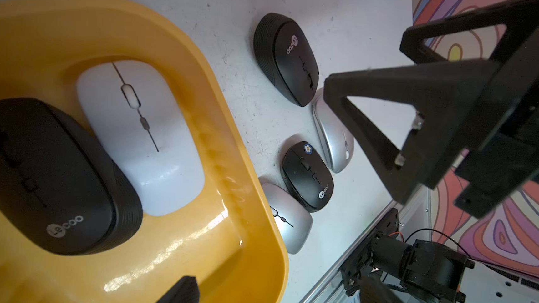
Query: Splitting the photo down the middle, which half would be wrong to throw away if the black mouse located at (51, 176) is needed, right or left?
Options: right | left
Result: left
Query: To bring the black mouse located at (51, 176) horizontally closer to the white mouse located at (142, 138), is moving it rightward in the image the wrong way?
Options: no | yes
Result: no
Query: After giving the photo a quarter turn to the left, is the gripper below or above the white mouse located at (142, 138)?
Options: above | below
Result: above
